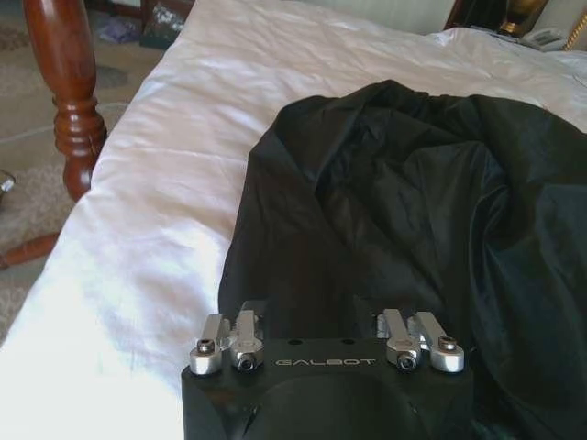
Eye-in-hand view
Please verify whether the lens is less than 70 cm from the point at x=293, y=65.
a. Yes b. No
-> b. No
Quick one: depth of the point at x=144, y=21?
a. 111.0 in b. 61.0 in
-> a. 111.0 in
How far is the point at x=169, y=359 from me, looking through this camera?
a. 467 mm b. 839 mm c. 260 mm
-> c. 260 mm
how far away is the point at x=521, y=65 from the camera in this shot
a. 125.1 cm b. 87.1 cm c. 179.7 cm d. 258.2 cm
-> a. 125.1 cm
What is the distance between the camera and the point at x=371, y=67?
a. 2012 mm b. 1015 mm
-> b. 1015 mm
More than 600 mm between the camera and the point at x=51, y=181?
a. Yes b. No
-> a. Yes
